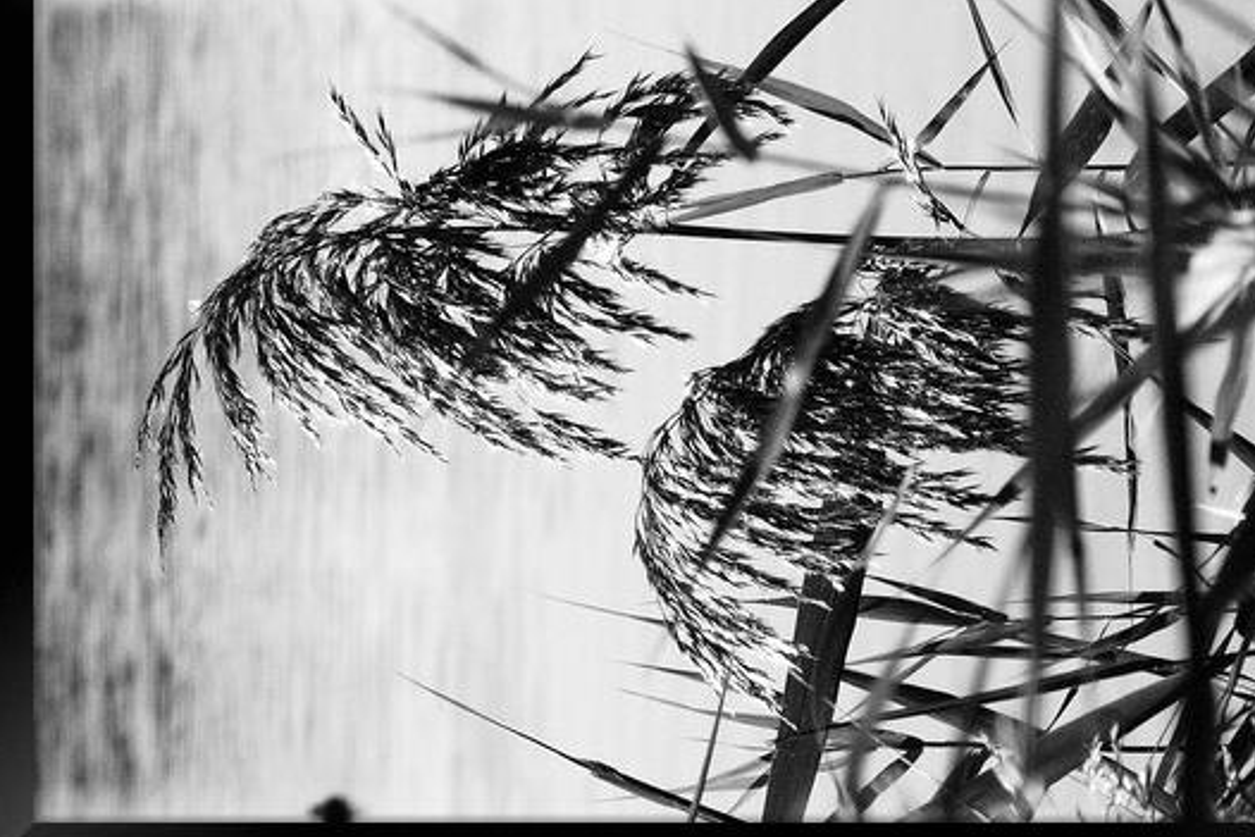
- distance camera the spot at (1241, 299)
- 707 mm
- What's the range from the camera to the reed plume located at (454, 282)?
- 722 mm
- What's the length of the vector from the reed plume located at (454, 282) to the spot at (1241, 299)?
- 323 mm
